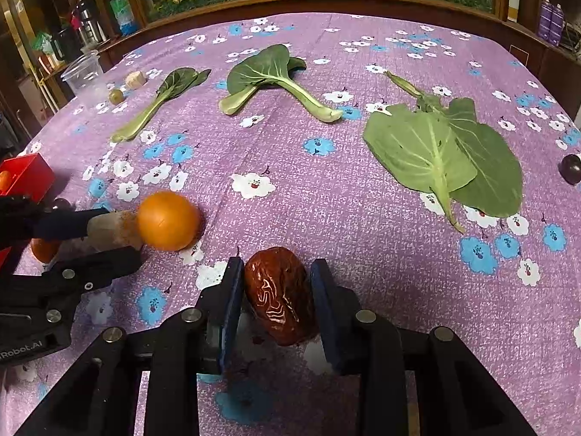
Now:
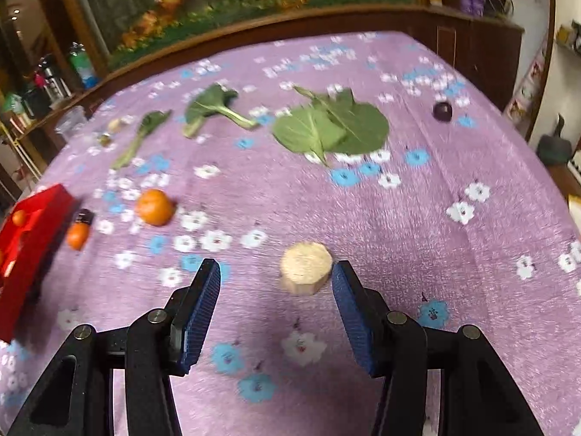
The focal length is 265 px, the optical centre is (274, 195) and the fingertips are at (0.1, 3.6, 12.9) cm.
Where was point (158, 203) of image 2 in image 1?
[169, 227]
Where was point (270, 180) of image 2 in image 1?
[361, 230]
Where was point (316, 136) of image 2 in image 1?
[440, 168]
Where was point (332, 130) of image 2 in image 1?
[460, 165]
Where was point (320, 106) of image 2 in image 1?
[437, 115]
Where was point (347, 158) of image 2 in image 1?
[480, 220]
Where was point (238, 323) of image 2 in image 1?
out of view
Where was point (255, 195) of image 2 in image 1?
[336, 257]
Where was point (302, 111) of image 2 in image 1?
[417, 119]
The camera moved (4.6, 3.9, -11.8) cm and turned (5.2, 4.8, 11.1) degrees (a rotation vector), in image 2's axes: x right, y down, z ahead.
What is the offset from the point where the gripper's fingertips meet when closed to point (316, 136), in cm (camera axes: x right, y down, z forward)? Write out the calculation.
In image 1: (440, 168)
Lens distortion: too large to triangulate
Depth by eye ~ 27.4 cm
Right of the camera ~ 4.4 cm
Down from the camera ~ -6.3 cm
From the fingertips = (right, down, depth) - fingertips = (4.4, -6.3, 27.4) - (0.1, 3.6, 12.9) = (4.3, -9.9, 14.5) cm
If I closed now, would that point be between the fingertips? no
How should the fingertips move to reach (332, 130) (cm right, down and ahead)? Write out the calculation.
In image 1: (460, 165)
Lens distortion: too large to triangulate
Depth by eye ~ 27.5 cm
Right of the camera ~ 6.3 cm
Down from the camera ~ -7.0 cm
From the fingertips = (right, down, depth) - fingertips = (6.3, -7.0, 27.5) - (0.1, 3.6, 12.9) = (6.2, -10.6, 14.6) cm
If I closed now, would that point be between the fingertips? no
